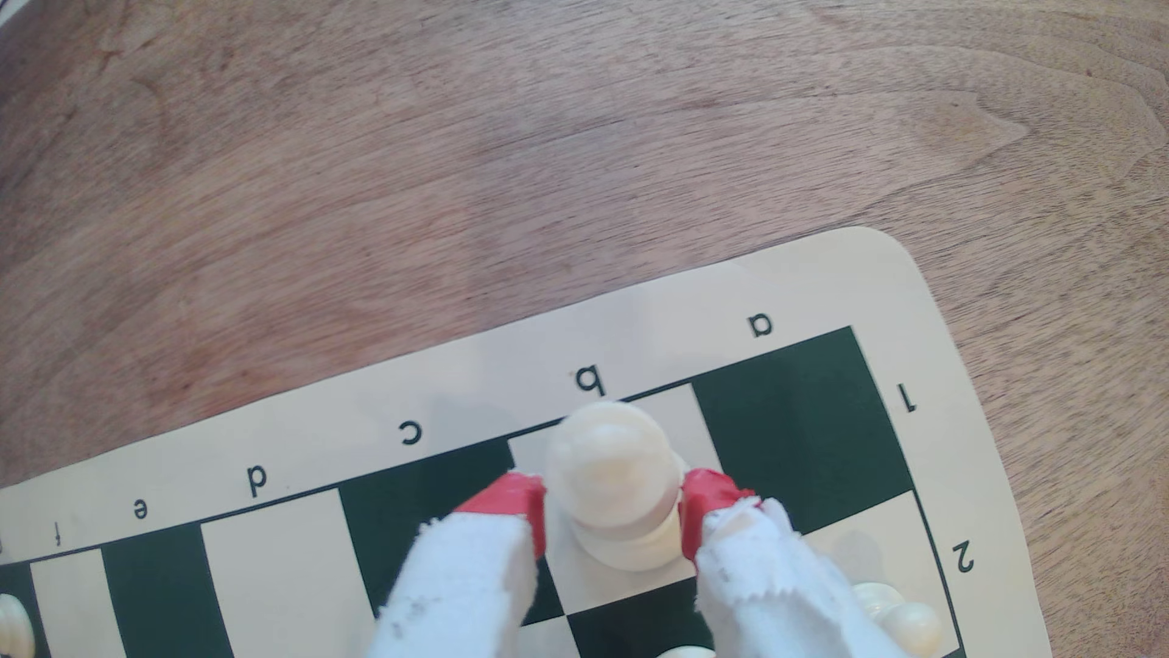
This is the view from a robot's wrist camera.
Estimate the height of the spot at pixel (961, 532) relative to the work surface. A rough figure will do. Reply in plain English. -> Its height is 0 millimetres.
